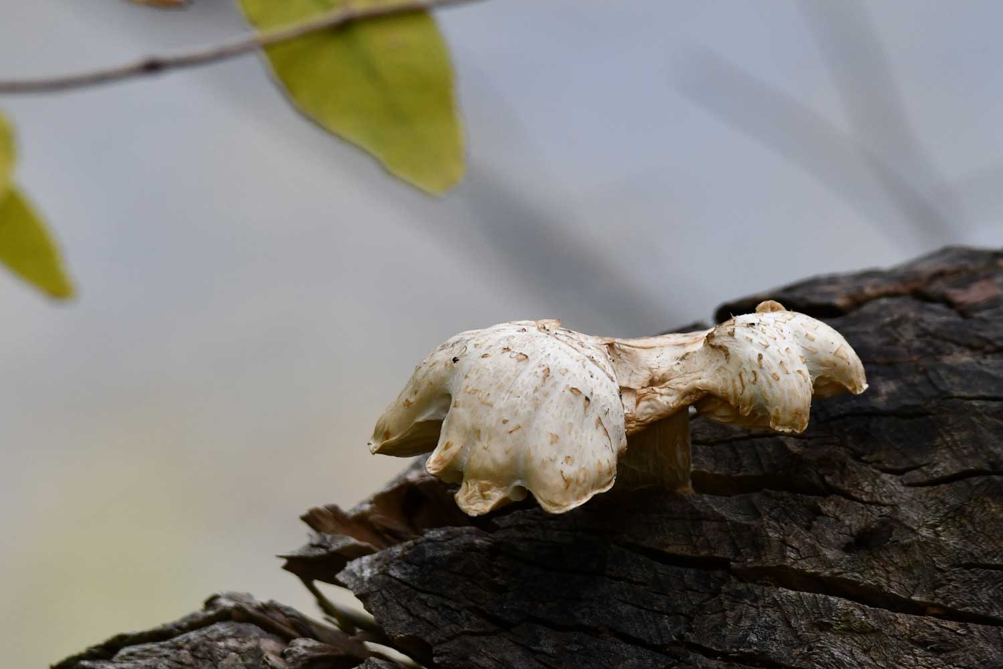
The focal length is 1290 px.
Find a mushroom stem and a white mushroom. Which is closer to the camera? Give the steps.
Mushroom stem: pixel (658, 456), depth ~ 33.2 cm
White mushroom: pixel (598, 401), depth ~ 28.8 cm
Comparison: 28.8 < 33.2
Closer: white mushroom
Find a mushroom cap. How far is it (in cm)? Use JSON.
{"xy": [511, 416], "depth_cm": 28.1}
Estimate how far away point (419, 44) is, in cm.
18.9
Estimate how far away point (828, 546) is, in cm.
31.6
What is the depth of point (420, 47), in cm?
18.9
